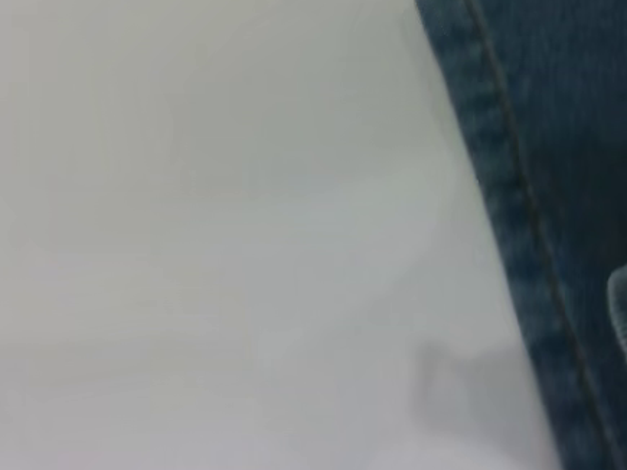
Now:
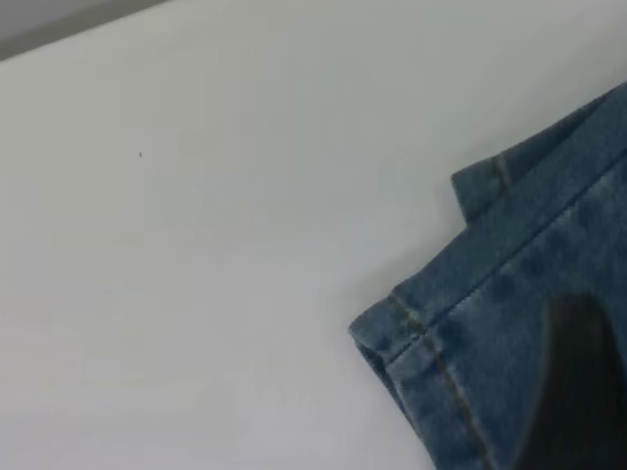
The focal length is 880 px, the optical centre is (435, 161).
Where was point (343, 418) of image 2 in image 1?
[315, 284]
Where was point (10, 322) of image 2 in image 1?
out of view
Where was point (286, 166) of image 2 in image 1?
[244, 28]
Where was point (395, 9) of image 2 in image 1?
out of view
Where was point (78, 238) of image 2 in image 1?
[30, 111]
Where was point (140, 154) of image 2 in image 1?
[89, 21]
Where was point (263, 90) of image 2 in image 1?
out of view
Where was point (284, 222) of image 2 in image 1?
[246, 87]
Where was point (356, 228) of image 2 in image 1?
[322, 90]
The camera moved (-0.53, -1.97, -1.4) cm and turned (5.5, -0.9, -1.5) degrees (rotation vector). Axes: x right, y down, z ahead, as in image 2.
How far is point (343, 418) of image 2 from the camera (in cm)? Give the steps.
Match in image 1: (315, 284)
Lens distortion: small
With the camera's turn undone = (315, 284) rotated by (-5.5, 0.9, 1.5) degrees = (323, 368)
Parallax in y = 368 - 418 = -50 px
Pixels from centre = 368 - 161 = 207 px
Depth = (focal length * move down - pixels from centre * move ahead) / parallax = (880 * (-1.97) - 207 * (-1.4)) / (-50) = (-1733.6 - (-289.8)) / (-50) = -1443.8 / (-50) = 28.9 cm
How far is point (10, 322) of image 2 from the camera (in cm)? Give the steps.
Match in image 1: out of view, so can't triangulate
Depth by eye: about 33.1 cm
